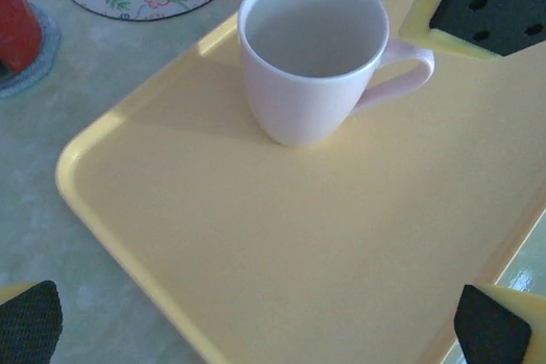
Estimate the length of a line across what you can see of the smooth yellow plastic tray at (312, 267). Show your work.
Real span ≈ 31.3 cm
Opposite edges: (65, 200), (535, 221)
Span in pixels = √((535 - 65)² + (221 - 200)²) = 470 px
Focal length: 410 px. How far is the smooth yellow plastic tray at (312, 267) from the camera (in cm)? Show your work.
Distance from the camera = focal length × real span / span in pixels = 410 × 31.3 / 470 = 27.3 cm
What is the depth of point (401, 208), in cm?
27.9
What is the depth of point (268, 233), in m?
0.273
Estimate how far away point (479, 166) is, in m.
0.292
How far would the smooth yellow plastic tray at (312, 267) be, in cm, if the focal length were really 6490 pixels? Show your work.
Distance from the camera = focal length × real span / span in pixels = 6490 × 31.3 / 470 = 432.2 cm
